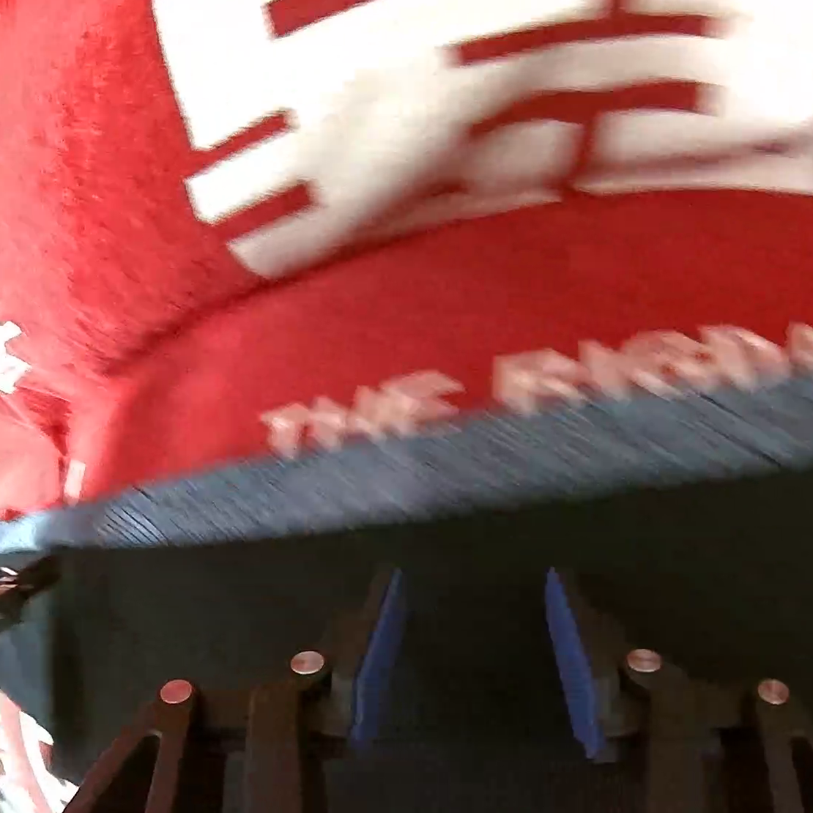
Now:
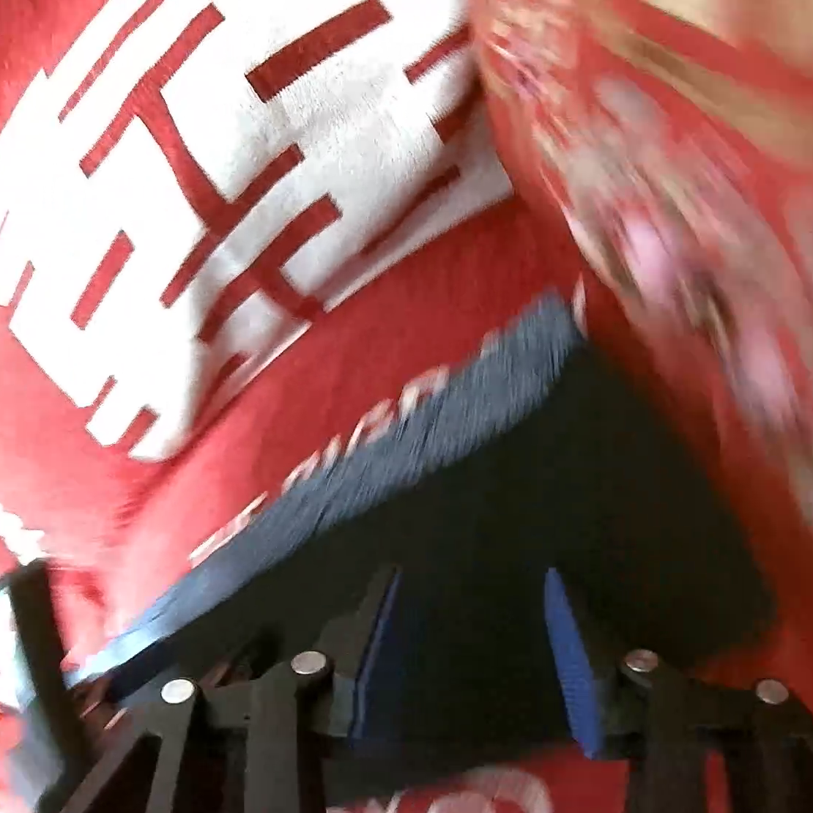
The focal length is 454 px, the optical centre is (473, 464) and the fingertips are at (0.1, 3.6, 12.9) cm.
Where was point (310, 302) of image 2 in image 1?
[584, 173]
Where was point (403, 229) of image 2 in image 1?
[722, 165]
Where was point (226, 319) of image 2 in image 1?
[510, 128]
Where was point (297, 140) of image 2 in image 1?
[720, 18]
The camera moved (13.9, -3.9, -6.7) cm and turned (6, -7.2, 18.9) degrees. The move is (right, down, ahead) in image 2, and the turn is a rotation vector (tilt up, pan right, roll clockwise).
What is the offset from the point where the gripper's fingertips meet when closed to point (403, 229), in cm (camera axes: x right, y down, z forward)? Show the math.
Same point in image 1: (722, 165)
Lens distortion: too large to triangulate
Depth ~ 25.1 cm
Right of the camera ~ -4.3 cm
Down from the camera ~ -14.5 cm
Offset = (right, down, depth) - fingertips = (-4.3, -14.5, 25.1) - (0.1, 3.6, 12.9) = (-4.4, -18.1, 12.2) cm
Between the fingers? no
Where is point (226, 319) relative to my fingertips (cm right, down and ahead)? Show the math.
Same point in image 1: (510, 128)
Lens distortion: too large to triangulate
Depth ~ 23.6 cm
Right of the camera ~ -15.0 cm
Down from the camera ~ -8.8 cm
Offset = (right, down, depth) - fingertips = (-15.0, -8.8, 23.6) - (0.1, 3.6, 12.9) = (-15.1, -12.4, 10.7) cm
Between the fingers? no
